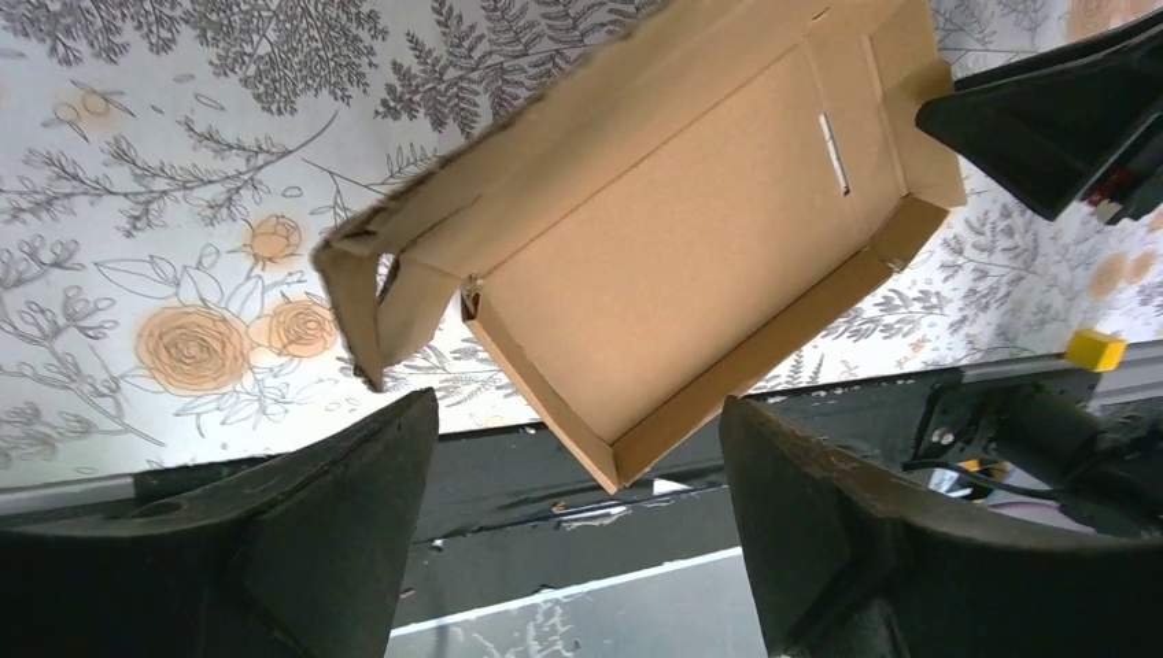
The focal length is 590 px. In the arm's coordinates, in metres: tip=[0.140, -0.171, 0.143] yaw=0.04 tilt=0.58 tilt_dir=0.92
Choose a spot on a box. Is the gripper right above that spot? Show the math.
Box: pixel (656, 229)
Where the gripper would land: (462, 259)
Offset right in the picture: about 0.096 m
Offset up in the picture: about 0.004 m
Picture right, in the arm's axes = (cos(yaw), sin(yaw)) = (cos(0.04), sin(0.04)) = (0.999, 0.040)
Picture up, in the arm's axes = (-sin(yaw), cos(yaw)) = (-0.040, 0.999)
Move = offset right * picture right + offset up * picture up = 0.096 * (0.999, 0.040) + 0.004 * (-0.040, 0.999) = (0.096, 0.008) m
Goal = tip + move = (0.140, -0.171) + (0.096, 0.008) = (0.236, -0.163) m
Length of the move = sqrt(0.096^2 + 0.008^2) = 0.096 m
Lined up (within 0.02 m)? 0.096 >= 0.02, so no
